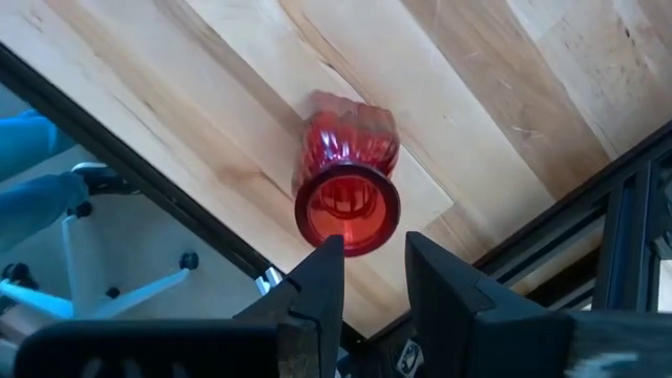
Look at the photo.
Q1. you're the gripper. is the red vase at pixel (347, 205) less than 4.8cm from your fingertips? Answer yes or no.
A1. yes

